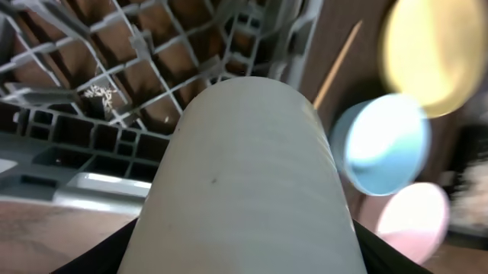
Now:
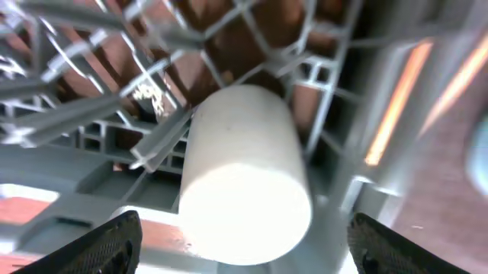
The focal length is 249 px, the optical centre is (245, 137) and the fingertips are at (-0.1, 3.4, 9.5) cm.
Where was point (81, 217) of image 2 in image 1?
[45, 176]
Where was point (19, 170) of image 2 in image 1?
out of view
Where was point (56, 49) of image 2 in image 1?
[24, 46]
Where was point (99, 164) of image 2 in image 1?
[48, 148]
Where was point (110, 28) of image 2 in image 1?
[78, 36]
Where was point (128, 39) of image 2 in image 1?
[90, 47]
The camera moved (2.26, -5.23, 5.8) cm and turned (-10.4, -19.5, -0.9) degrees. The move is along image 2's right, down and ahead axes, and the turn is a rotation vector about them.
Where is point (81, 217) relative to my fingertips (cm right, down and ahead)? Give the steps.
In image 1: (45, 176)
Lens distortion: small
Without the rotation = (45, 176) rotated by (10.4, 19.5, 0.9) degrees = (159, 125)
Shift in y = 125 - 217 = -92 px
Pixels from centre = 125 - 137 = -12 px
Depth = (focal length * move down - pixels from centre * move ahead) / shift = (249 * (-5.23) - (-12) * 5.8) / (-92) = (-1302.27 - (-69.6)) / (-92) = -1232.67 / (-92) = 13.4 cm
Right of the camera ≈ -9.0 cm
Down from the camera ≈ 4.4 cm
From the fingertips = (right, down, depth) - fingertips = (-9.0, 4.4, 13.4) - (-0.1, 3.4, 9.5) = (-8.9, 1.0, 3.9) cm
Would closing now pinch that exact spot? no
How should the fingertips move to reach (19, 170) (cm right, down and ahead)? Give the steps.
In image 1: out of view, so can't triangulate
Depth by eye ≈ 15.5 cm
Right of the camera ≈ -14.3 cm
Down from the camera ≈ 2.1 cm
From the fingertips = (right, down, depth) - fingertips = (-14.3, 2.1, 15.5) - (-0.1, 3.4, 9.5) = (-14.2, -1.3, 6.0) cm
Would closing now pinch that exact spot? no
